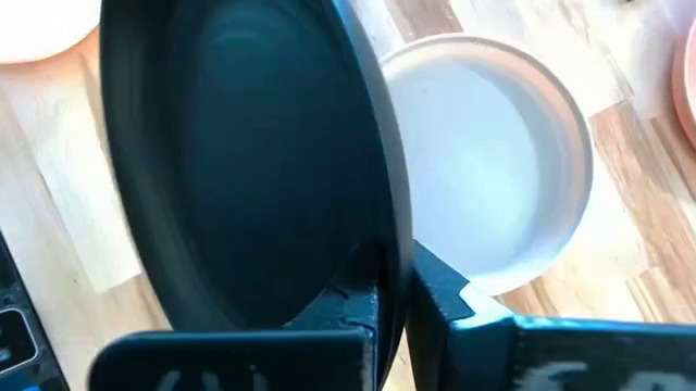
Measure how much further back the point at (139, 131) is relative to the point at (367, 183). Answer in a sentence. -> The point at (139, 131) is farther from the camera than the point at (367, 183) by 60 mm.
From where this photo was taken, how far away is the point at (460, 63)? Answer in a sentence. -> The distance from the camera to the point at (460, 63) is 266 mm.
Need depth of the point at (39, 100) from the camera. Answer in a sentence. -> The point at (39, 100) has a depth from the camera of 289 mm.
Looking at this photo, what's the depth of the point at (116, 285)? Answer in a sentence. -> The point at (116, 285) lies at roughly 280 mm from the camera.
Which one is more distant from the lens: the point at (385, 336) or the point at (514, 61)? Answer in a sentence. -> In terms of distance to the camera, between the point at (385, 336) and the point at (514, 61) the larger belongs to the point at (514, 61).
How far apart, point to point, are the point at (39, 100) and the point at (116, 285)? Answer in a sentence. -> The distance of the point at (39, 100) from the point at (116, 285) is about 167 mm.
